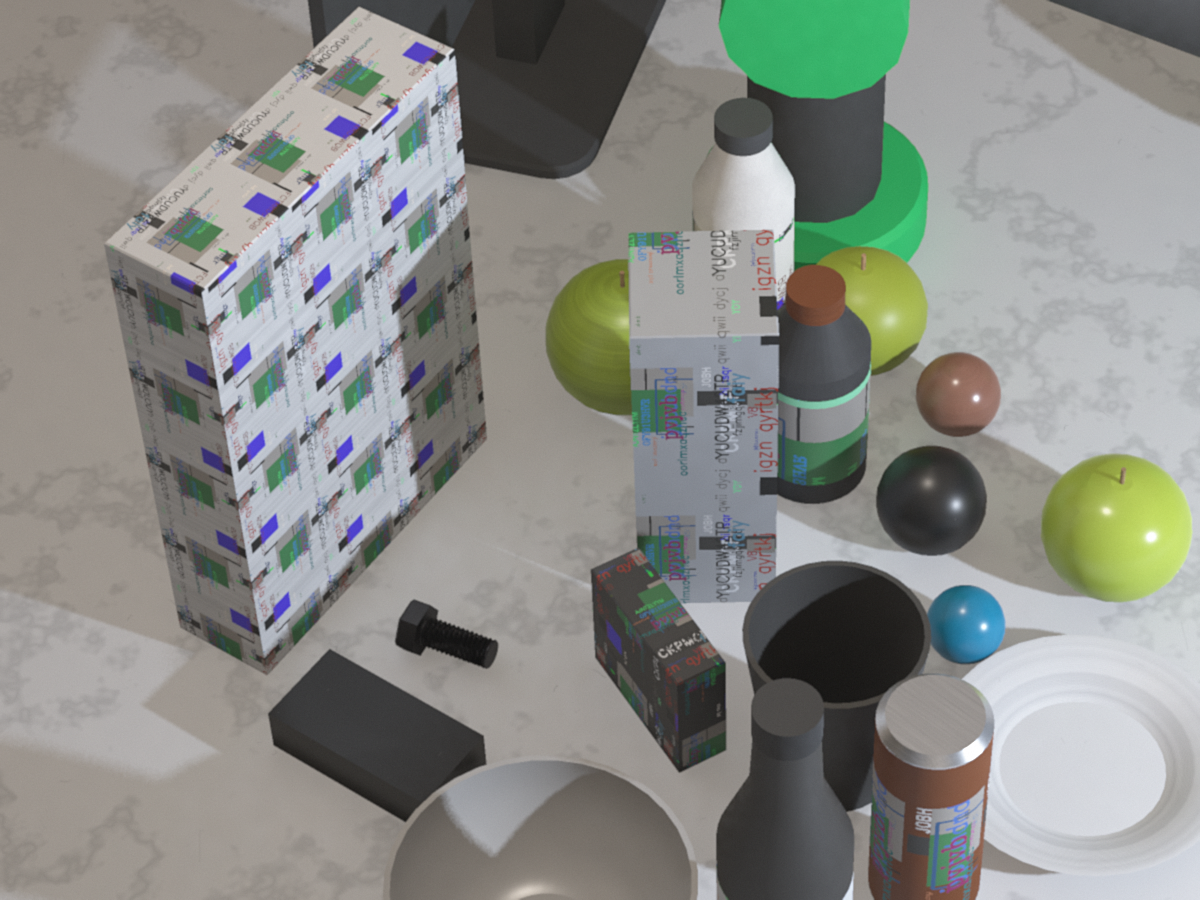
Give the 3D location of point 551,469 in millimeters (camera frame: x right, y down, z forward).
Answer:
(-26, 10, 1803)

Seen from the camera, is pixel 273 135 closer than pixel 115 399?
Yes

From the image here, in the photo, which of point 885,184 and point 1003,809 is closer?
point 1003,809

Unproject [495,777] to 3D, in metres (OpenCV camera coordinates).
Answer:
(-0.049, 0.155, 1.612)

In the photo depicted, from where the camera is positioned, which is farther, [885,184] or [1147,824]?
[885,184]

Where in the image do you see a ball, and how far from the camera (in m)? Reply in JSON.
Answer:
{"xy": [966, 624], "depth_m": 1.680}

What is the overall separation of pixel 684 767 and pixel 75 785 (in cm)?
30.0

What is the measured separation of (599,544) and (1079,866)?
12.38 inches

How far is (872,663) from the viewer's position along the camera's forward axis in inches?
65.21

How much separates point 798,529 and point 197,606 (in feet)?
1.027

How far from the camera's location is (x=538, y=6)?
1.977 m

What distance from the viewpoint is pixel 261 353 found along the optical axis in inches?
62.05

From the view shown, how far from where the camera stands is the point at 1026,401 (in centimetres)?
182.5

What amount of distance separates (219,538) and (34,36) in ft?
1.684

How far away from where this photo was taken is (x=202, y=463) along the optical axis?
5.287 feet

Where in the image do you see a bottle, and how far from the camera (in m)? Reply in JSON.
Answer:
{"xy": [785, 809], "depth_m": 1.433}

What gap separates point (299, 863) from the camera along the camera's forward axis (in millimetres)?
1641

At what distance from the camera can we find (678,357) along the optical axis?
1.601m

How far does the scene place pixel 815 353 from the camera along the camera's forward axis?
1707 millimetres
